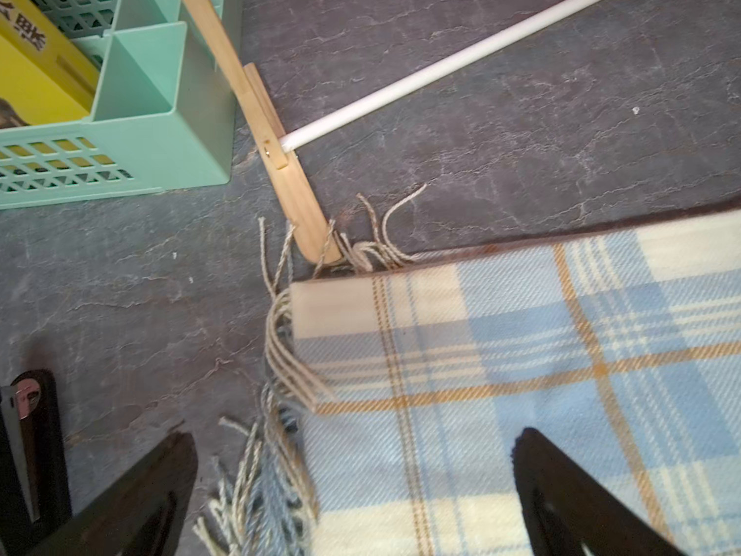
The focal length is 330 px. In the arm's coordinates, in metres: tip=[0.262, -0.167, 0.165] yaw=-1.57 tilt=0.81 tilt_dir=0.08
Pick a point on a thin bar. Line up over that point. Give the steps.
Thin bar: pixel (377, 99)
Where the gripper would land: (370, 410)
Offset right in the image ~ 0.013 m
Offset up in the image ~ 0.242 m
Image right, in the arm's axes = (cos(yaw), sin(yaw)) = (cos(-1.57), sin(-1.57)) = (0.001, -1.000)
Image up, in the arm's axes = (-sin(yaw), cos(yaw)) = (1.000, 0.001)
Move = offset right * image right + offset up * image up = 0.013 * (0.001, -1.000) + 0.242 * (1.000, 0.001) = (0.242, -0.013) m
New position = tip + move = (0.262, -0.167) + (0.242, -0.013) = (0.504, -0.180) m
Distance to move = sqrt(0.242**2 + (-0.013)**2) = 0.242 m
Already lined up (within 0.02 m)? 0.242 >= 0.02, so no
